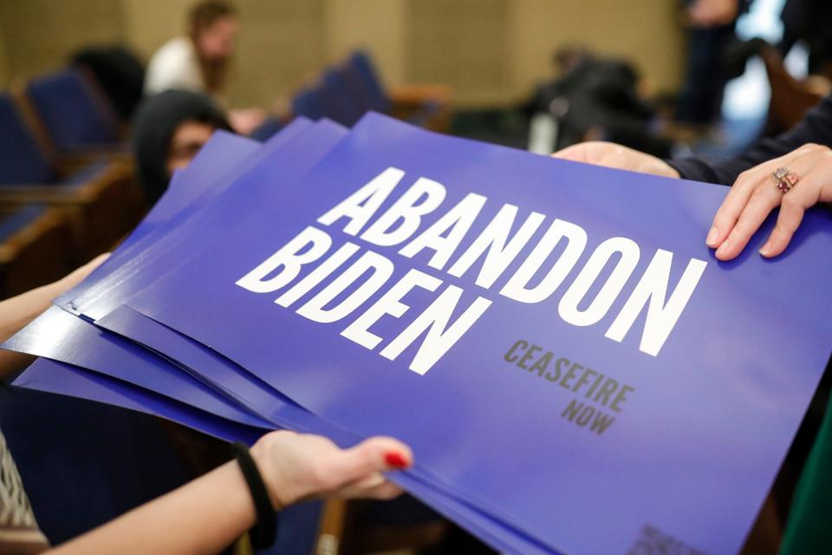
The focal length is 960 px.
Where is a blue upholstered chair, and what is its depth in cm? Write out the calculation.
Location: (74, 111)
Endpoints: (36, 78), (117, 147)
Span in pixels = √((117 - 36)² + (147 - 78)²) = 106 px
Actual span ≈ 45.4 cm
Distance = focal length × actual span / span in pixels = 960 × 45.4 / 106 = 411.2 cm
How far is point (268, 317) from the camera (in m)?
1.258
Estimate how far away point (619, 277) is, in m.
1.252
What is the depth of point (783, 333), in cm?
118.5
